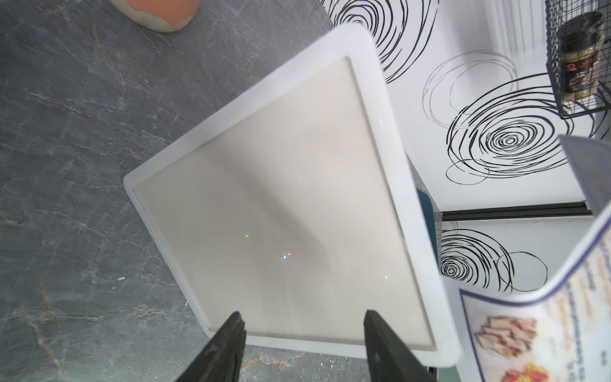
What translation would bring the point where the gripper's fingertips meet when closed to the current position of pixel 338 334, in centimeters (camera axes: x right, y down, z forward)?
(2.4, 3.9, 4.9)

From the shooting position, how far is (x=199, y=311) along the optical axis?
0.688 ft

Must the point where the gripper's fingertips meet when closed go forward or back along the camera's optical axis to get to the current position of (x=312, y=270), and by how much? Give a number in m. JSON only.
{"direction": "forward", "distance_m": 0.040}

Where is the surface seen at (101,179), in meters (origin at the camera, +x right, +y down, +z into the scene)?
(-0.171, -0.012, 0.180)

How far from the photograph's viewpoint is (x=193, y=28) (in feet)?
0.826

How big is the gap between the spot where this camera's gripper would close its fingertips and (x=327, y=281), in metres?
0.041

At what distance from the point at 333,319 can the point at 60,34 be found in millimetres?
299

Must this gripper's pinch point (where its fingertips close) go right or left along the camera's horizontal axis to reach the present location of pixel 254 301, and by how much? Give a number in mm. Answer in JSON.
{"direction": "left", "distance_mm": 39}

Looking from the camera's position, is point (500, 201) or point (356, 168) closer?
point (356, 168)

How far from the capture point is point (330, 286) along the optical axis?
0.133 meters

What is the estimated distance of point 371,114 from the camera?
9.3 cm

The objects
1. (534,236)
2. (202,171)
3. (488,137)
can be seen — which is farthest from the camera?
(534,236)

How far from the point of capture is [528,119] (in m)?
0.537

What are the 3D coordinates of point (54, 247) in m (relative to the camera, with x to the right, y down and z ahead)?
(-0.185, 0.038, 0.158)

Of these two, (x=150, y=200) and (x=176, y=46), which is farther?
(x=176, y=46)

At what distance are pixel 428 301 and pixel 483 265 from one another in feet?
2.881

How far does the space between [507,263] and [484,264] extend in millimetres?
61

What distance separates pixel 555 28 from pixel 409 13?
0.249 m

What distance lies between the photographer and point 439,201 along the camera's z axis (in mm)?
860

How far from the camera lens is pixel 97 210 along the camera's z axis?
0.176 metres

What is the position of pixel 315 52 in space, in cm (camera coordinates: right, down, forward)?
(0.6, -5.9, 9.5)

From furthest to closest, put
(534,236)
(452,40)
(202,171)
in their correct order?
(534,236), (452,40), (202,171)

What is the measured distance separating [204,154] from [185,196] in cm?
4.3

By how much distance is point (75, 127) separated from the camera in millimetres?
174

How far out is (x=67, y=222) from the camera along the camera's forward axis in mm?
164

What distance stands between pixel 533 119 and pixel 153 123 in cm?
80.2

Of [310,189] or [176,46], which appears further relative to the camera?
[176,46]
